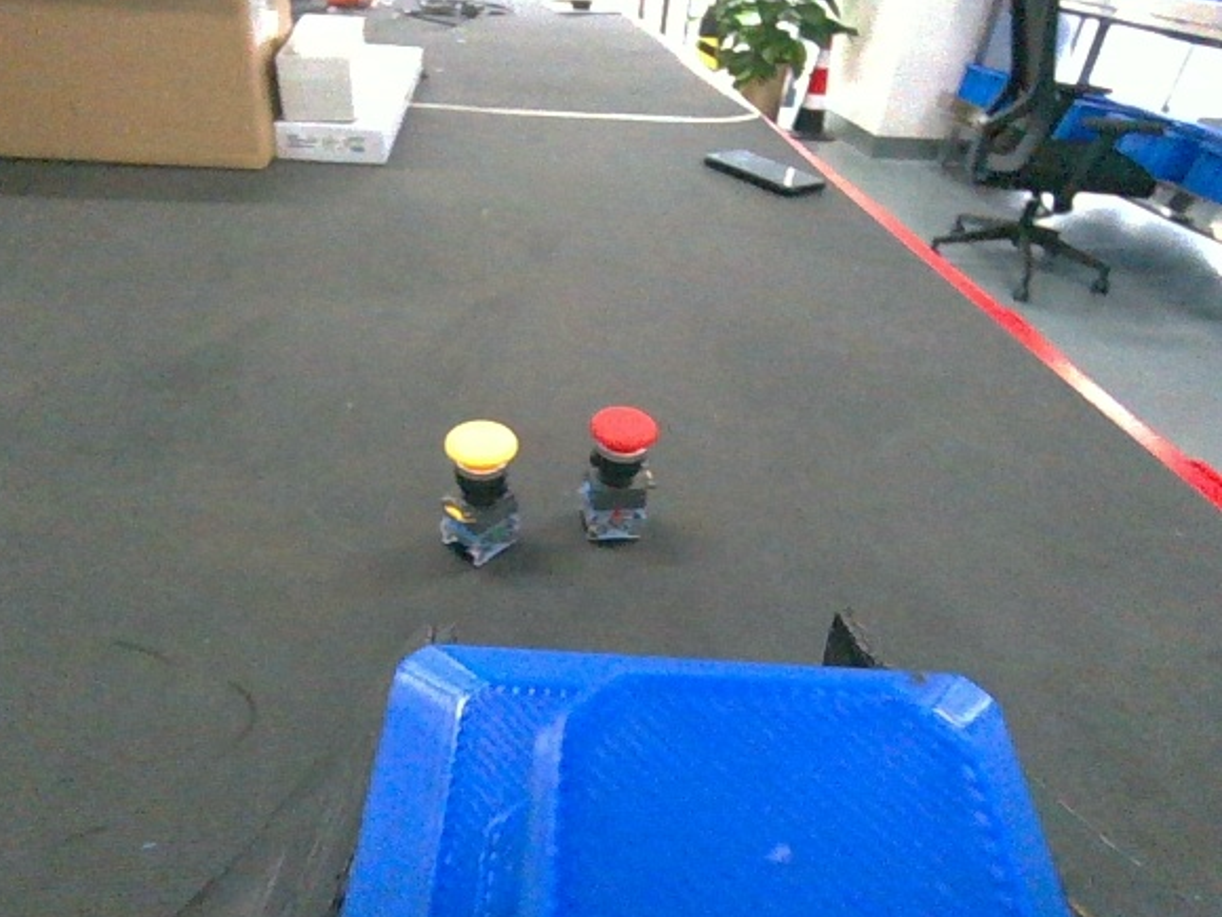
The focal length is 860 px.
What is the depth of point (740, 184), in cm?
114.2
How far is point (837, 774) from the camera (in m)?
0.065
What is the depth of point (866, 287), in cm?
89.1
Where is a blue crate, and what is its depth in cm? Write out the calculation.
Pixel: (569, 804)
Edge pixels: (367, 802), (1029, 802)
Span in pixels = 1029 − 367 = 662 px
True span ≈ 5.3 cm
Depth = focal length × true span / span in pixels = 860 × 5.3 / 662 = 6.9 cm
